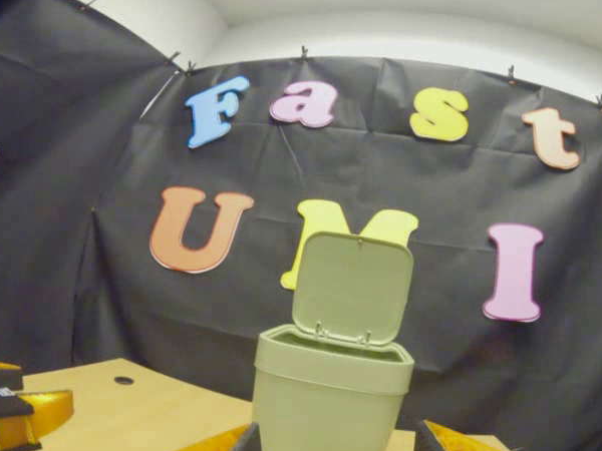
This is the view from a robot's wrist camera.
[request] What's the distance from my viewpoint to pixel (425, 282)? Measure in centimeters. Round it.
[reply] Roughly 79 centimeters from the viewpoint.
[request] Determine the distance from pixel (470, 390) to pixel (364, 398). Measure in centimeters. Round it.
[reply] About 54 centimeters, straight-line.
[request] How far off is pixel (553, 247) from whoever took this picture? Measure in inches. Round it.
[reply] Close to 27 inches.
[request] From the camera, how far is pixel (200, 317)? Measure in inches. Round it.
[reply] Close to 34 inches.
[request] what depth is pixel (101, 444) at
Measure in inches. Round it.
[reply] 14 inches from the camera.
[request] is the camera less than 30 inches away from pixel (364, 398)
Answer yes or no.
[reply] Yes
